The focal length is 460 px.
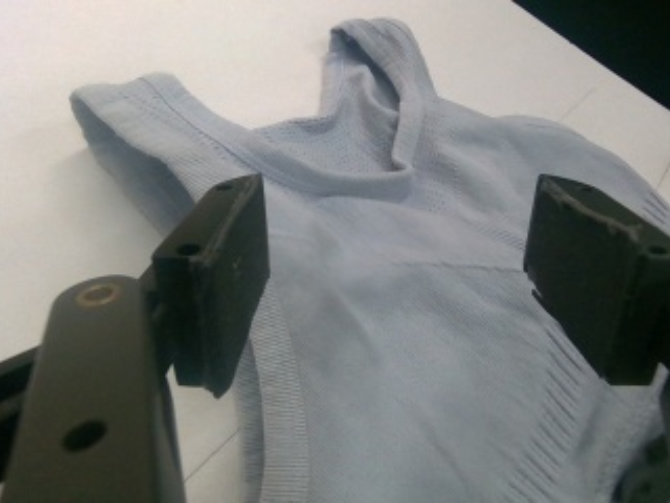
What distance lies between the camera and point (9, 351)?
0.547ft

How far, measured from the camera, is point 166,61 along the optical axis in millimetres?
272

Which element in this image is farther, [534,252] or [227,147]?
[227,147]

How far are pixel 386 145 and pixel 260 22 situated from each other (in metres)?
0.136

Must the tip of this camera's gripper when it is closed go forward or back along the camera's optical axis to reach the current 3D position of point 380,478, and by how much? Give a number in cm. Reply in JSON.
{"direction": "forward", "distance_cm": 5.7}

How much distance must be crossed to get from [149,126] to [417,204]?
14.0 cm

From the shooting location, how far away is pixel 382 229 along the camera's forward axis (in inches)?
9.34

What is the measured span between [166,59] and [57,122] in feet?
0.251

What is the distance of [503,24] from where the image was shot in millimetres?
435

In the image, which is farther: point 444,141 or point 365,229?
point 444,141

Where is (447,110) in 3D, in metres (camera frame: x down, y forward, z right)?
(-0.095, 0.302, 0.076)

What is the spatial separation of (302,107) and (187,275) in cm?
22.5

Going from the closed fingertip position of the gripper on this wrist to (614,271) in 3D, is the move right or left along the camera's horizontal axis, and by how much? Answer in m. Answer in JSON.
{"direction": "right", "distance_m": 0.033}

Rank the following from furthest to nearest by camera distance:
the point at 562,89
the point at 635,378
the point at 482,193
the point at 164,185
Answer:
1. the point at 562,89
2. the point at 482,193
3. the point at 164,185
4. the point at 635,378

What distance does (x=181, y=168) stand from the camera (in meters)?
0.192

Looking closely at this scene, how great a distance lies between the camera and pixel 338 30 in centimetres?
31.2

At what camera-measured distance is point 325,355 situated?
19.0 centimetres

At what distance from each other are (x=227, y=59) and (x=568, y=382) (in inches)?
10.55

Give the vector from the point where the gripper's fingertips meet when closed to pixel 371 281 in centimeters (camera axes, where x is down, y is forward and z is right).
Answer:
(0.7, 10.2, 0.0)

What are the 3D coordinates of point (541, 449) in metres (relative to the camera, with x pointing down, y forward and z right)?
(0.087, 0.192, 0.090)

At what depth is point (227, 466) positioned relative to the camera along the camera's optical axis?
0.162m

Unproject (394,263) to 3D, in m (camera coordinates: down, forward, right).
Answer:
(0.006, 0.224, 0.030)

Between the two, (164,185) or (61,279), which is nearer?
(61,279)

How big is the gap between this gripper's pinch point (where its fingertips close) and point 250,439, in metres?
0.097

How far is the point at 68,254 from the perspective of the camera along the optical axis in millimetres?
192

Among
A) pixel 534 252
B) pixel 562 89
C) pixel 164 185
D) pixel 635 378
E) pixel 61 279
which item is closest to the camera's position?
pixel 635 378

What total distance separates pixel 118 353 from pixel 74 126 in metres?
0.205
